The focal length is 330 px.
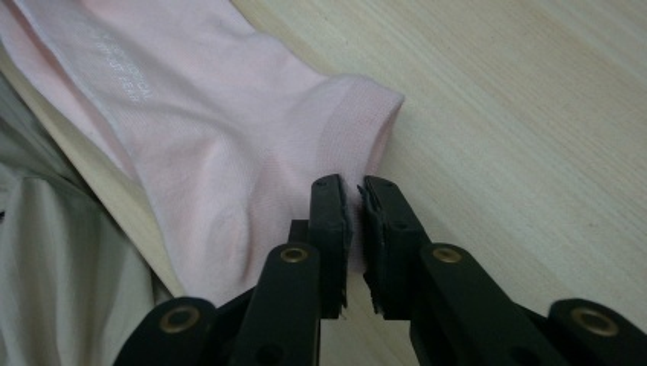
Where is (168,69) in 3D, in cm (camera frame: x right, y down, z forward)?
(-5.7, -4.2, 12.3)

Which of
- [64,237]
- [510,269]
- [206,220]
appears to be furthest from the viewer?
[64,237]

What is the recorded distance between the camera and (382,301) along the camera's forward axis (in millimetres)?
76

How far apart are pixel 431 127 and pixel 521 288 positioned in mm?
68

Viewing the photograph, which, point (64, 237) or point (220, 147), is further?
point (64, 237)

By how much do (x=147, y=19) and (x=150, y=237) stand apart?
0.284 feet

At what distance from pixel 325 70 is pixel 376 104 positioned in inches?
1.93

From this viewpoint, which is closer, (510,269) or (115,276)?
(510,269)

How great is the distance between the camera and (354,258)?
0.09m

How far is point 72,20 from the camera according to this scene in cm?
12.2

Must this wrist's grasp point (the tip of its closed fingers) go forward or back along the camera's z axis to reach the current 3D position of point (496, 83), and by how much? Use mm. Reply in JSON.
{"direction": "forward", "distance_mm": 22}

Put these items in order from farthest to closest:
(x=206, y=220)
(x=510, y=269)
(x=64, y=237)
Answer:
(x=64, y=237)
(x=510, y=269)
(x=206, y=220)

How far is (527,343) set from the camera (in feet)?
0.16

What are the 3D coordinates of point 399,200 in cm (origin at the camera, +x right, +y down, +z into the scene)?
(1.9, 0.4, 8.2)

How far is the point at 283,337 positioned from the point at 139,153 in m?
0.08

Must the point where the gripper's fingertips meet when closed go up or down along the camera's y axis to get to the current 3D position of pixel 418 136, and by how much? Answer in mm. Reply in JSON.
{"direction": "up", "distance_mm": 25}

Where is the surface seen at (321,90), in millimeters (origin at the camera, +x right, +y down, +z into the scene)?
(-1, -30, 107)

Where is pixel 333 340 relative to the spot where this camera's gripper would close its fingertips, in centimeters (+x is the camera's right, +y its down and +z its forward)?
(-0.5, 5.0, 0.7)

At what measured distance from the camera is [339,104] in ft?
0.33

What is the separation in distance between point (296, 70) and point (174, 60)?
0.158 ft

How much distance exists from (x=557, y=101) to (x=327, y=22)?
100mm

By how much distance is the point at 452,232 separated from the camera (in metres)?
0.12

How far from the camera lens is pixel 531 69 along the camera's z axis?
0.441 feet

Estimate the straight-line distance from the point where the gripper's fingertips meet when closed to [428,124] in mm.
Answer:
49

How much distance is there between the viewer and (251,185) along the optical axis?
0.09m

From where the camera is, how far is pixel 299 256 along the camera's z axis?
0.07 metres
